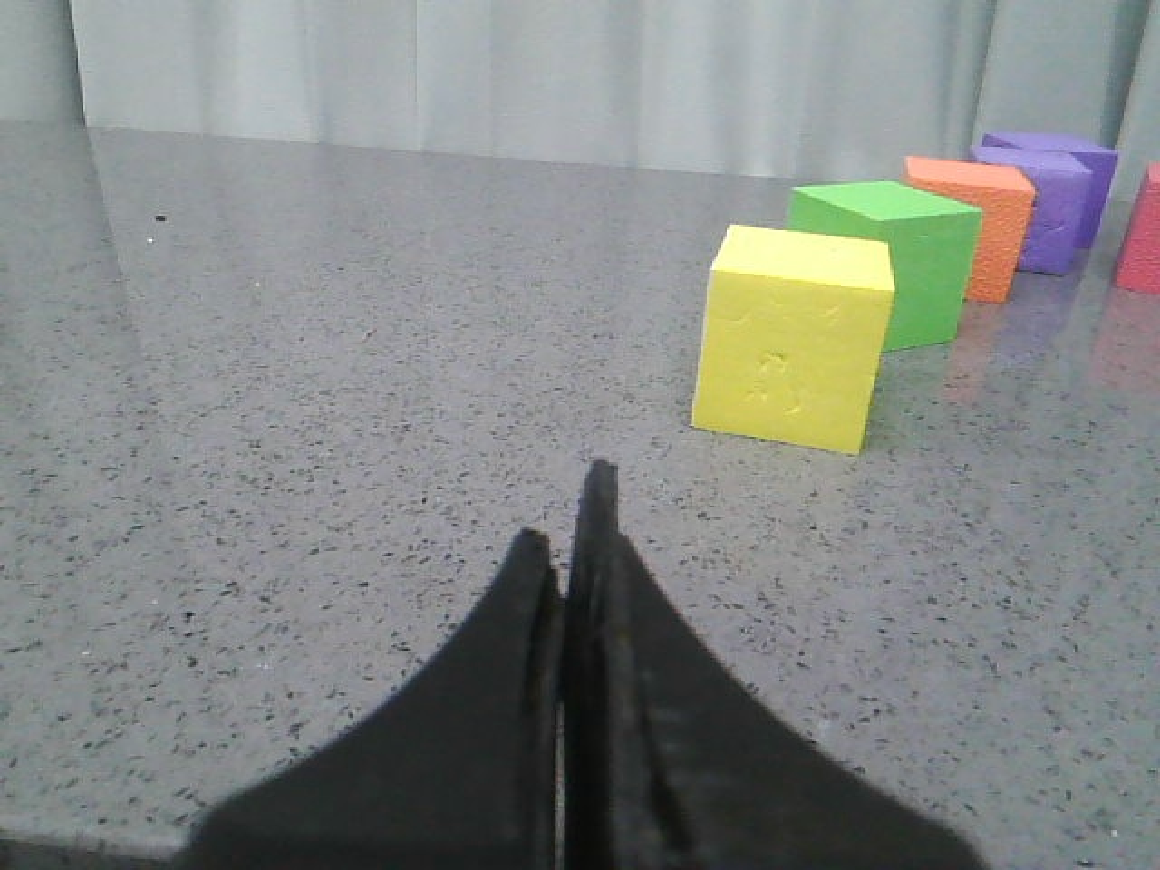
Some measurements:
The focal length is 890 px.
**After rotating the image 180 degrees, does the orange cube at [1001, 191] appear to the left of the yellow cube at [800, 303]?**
yes

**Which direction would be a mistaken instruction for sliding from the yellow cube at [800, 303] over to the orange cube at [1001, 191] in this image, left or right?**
left

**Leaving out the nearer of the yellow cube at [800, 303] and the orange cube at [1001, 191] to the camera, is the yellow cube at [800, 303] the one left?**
no

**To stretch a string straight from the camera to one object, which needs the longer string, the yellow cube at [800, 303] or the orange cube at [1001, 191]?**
the orange cube

